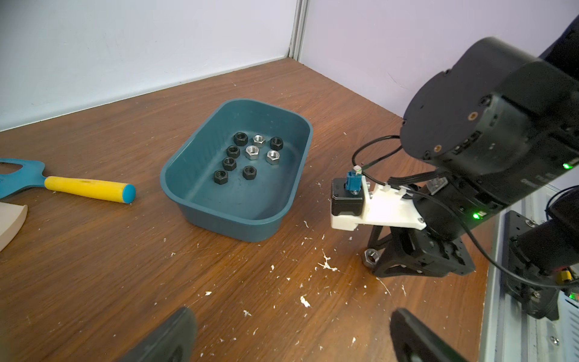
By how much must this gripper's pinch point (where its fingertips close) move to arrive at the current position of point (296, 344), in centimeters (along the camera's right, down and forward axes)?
(0.7, 9.8, 12.5)

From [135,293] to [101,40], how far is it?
0.445m

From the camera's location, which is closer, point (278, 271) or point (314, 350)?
point (314, 350)

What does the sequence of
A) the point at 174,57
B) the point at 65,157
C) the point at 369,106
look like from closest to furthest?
the point at 65,157 < the point at 174,57 < the point at 369,106

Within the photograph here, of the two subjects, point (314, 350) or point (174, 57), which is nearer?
point (314, 350)

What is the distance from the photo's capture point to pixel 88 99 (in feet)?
1.336

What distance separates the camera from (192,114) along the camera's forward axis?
43.2cm

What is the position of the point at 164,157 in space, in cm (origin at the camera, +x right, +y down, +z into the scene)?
(-21.5, -6.3, 34.7)

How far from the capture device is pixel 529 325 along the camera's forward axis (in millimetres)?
278

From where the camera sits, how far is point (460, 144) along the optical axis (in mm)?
119

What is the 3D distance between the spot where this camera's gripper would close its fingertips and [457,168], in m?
0.137

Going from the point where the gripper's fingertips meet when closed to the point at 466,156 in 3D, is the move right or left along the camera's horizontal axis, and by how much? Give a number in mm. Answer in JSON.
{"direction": "right", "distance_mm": 108}

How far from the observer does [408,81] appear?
0.569 meters

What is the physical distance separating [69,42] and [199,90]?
0.213 metres

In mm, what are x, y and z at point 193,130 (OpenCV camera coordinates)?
(-191, -122, 401)

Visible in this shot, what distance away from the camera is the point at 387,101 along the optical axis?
2.052 ft

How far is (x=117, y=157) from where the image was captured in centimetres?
33.2

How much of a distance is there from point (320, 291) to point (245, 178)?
0.663 feet

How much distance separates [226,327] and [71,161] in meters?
0.338

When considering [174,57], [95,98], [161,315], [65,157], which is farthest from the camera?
[174,57]

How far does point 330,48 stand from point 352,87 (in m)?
0.139

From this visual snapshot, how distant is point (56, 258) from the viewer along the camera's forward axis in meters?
0.232

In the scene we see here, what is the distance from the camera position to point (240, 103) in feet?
1.262

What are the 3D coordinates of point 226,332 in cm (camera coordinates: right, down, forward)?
(-6.7, 13.4, 21.6)

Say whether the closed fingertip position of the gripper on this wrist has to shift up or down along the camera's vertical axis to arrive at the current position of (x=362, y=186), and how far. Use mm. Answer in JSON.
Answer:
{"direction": "up", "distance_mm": 60}

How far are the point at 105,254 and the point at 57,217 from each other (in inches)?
3.44

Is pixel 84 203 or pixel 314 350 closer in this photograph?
pixel 314 350
